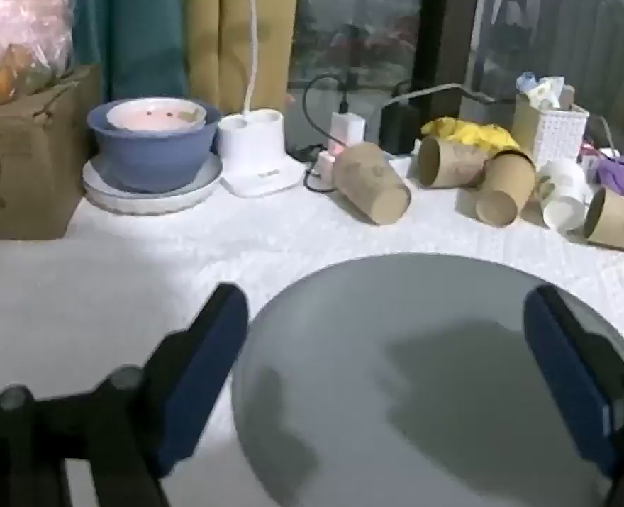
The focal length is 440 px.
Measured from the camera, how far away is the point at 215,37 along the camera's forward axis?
1.583 ft

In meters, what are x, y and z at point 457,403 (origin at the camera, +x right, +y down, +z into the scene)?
(0.093, 0.105, 0.271)

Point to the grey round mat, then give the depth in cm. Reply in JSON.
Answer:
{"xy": [442, 437], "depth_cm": 24.8}

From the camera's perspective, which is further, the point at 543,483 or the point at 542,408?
the point at 542,408

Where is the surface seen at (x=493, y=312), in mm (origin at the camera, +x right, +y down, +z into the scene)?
(155, 55, 352)

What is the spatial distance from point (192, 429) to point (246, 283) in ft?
0.958

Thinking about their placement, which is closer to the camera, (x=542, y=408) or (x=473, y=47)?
(x=542, y=408)

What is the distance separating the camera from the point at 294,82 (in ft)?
2.199

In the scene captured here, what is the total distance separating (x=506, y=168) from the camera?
1.599ft

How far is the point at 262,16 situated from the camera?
0.474 metres

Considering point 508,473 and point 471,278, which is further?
point 471,278

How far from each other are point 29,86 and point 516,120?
0.698 metres

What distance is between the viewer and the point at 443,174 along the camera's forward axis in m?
0.538

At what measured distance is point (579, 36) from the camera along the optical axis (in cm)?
74.3

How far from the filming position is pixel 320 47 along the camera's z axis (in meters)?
0.648

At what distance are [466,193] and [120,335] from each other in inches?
18.31

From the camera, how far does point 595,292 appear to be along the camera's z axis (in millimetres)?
372

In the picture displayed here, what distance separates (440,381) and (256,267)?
0.635 feet
